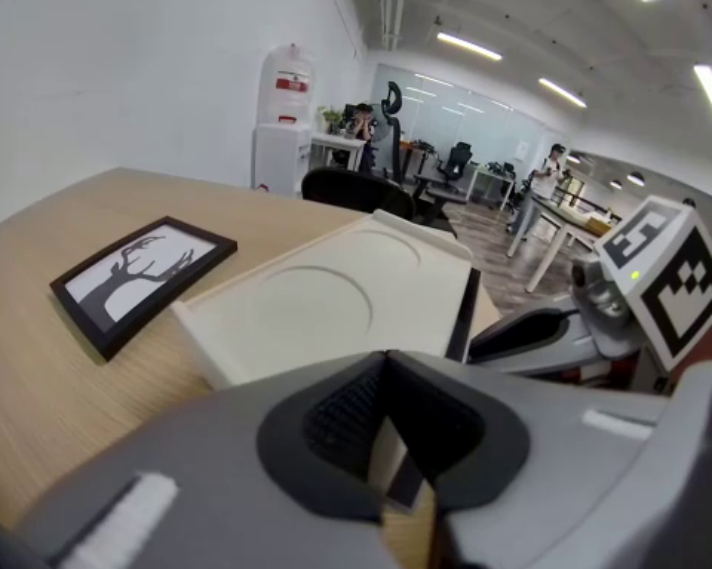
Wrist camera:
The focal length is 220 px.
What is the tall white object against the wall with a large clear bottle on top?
It is a water dispenser.
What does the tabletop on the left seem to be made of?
Light-coloured wood or wood laminate
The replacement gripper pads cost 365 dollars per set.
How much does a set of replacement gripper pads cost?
A set of replacement gripper pads costs 365 dollars.
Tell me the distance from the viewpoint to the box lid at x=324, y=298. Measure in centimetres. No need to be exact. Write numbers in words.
fifteen centimetres
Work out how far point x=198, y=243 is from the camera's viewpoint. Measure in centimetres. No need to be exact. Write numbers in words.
twenty-six centimetres
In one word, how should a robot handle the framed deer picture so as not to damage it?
Gently
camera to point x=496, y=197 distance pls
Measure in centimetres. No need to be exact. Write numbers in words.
four hundred twenty centimetres
